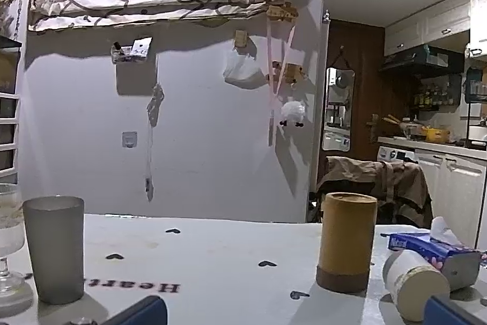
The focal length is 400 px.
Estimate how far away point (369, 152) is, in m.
3.60
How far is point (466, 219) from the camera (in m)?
2.15
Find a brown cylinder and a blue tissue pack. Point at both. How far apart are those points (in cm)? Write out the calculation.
Brown cylinder: at (348, 213), depth ≈ 48.8 cm
Blue tissue pack: at (458, 264), depth ≈ 49.9 cm
Gap in the image plane ≈ 16.7 cm
Depth gap = 49.9 - 48.8 = 1.1 cm
Total distance = √(gap in the image plane² + depth gap²) = √(16.7² + 1.1²) = 16.7 cm
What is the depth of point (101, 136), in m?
1.27
